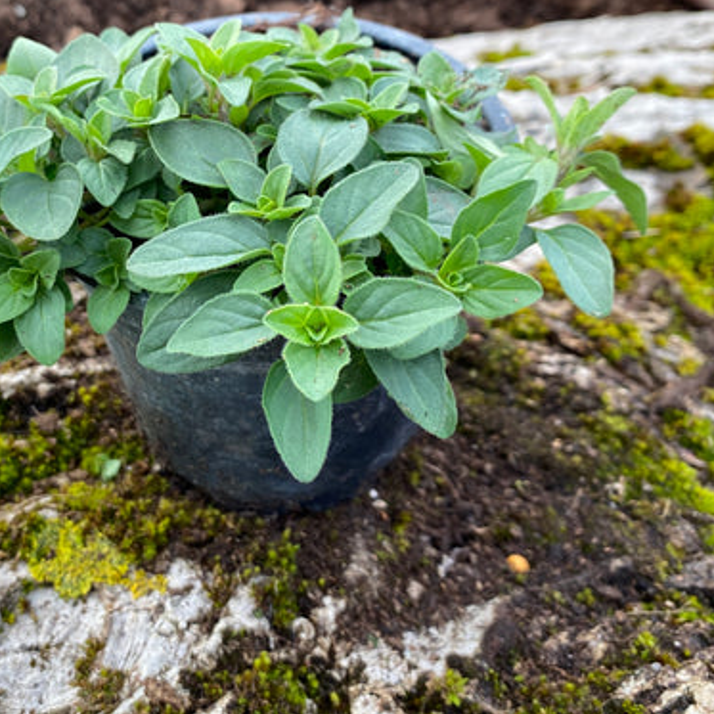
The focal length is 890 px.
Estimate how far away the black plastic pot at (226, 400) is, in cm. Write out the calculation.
Endpoints: (432, 47), (132, 410)
True span ≈ 12.9 cm
Span in the image = √((432 - 132)² + (410 - 47)²) = 471 px
Distance = focal length × true span / span in the image = 890 × 12.9 / 471 = 24.4 cm
